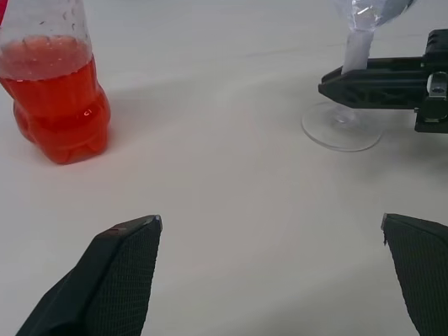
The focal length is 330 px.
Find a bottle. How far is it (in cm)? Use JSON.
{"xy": [33, 39], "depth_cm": 19.2}
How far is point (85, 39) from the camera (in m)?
0.213
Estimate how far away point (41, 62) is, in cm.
19.7
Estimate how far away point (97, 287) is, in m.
0.063
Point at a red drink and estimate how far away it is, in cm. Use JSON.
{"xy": [46, 72], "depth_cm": 20.0}
